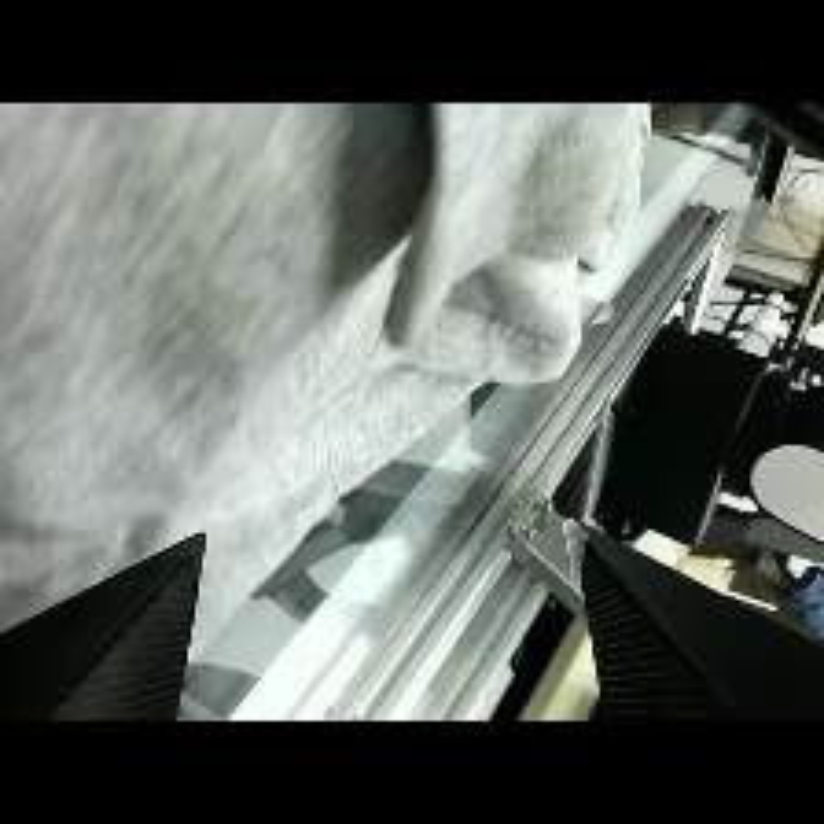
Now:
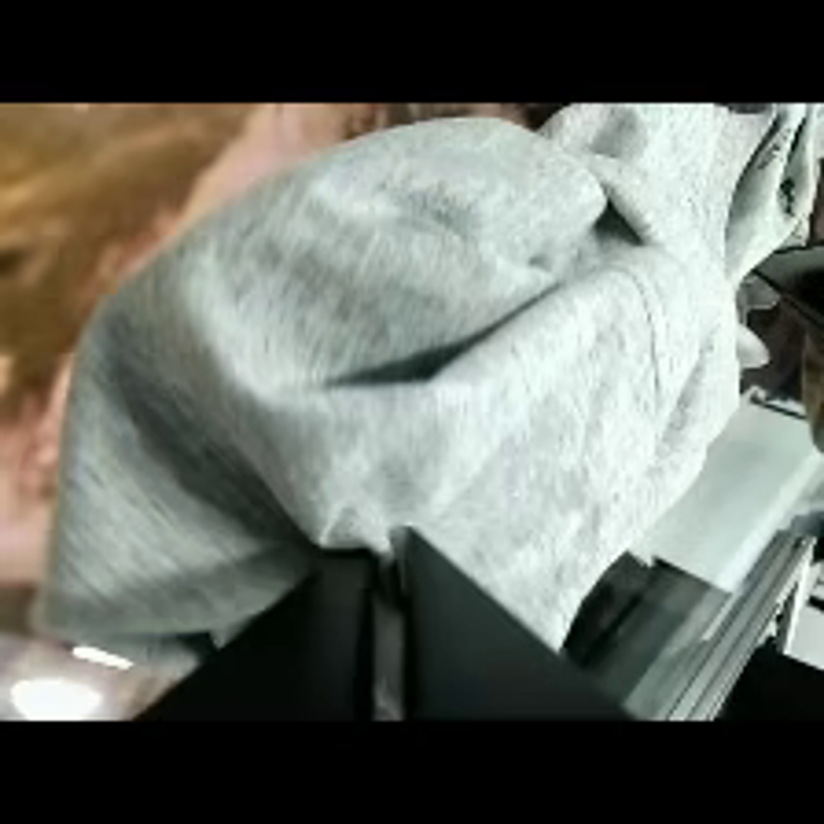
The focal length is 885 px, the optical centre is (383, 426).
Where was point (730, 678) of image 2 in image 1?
[634, 357]
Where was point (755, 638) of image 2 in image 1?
[663, 314]
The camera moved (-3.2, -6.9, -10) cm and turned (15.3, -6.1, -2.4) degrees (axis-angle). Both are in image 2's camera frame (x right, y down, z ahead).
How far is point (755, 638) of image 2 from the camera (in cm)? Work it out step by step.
In image 1: (663, 314)
Lens distortion: small
Corrected for the turn = (663, 314) rotated by (-15.3, 6.1, 2.4) degrees = (772, 567)
Disparity in y = 567 − 638 = -71 px
Pixels from centre = 567 − 426 = 141 px
Depth = (focal length × move down − pixels from centre × move ahead) ÷ disparity = (885 × (-6.9) − 141 × (-10)) ÷ (-71) = (-6106.5 − (-1410)) ÷ (-71) = -4696.5 ÷ (-71) = 66.1 cm
